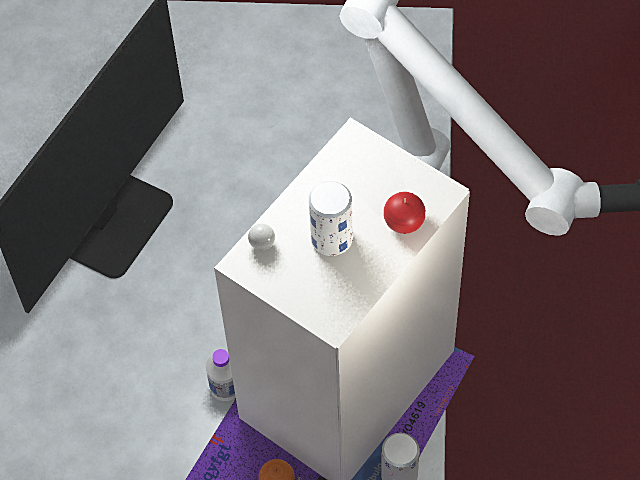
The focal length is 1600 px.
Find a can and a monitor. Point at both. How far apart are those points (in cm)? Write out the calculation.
Can: pixel (400, 457), depth ≈ 279.4 cm
Monitor: pixel (95, 168), depth ≈ 300.7 cm
Gap across the image ≈ 76.2 cm
Depth gap = 300.7 - 279.4 = 21.3 cm
Distance = sqrt(gap across the image^2 + depth gap^2) = sqrt(76.2^2 + 21.3^2) = 79.1 cm
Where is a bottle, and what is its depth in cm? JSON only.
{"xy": [220, 376], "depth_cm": 291.5}
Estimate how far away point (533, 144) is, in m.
4.364
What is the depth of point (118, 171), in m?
3.108
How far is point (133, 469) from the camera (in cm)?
292.8
